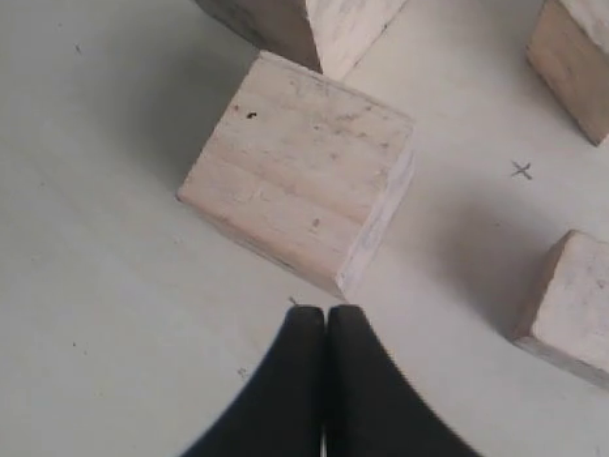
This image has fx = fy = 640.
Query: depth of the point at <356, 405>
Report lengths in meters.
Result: 0.085
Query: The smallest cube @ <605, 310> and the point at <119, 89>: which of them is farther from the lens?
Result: point at <119, 89>
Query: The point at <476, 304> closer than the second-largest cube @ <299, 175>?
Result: no
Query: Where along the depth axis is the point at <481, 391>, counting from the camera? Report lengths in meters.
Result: 0.245
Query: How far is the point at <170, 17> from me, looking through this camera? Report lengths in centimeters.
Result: 30.4
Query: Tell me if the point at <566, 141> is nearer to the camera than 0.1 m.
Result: no
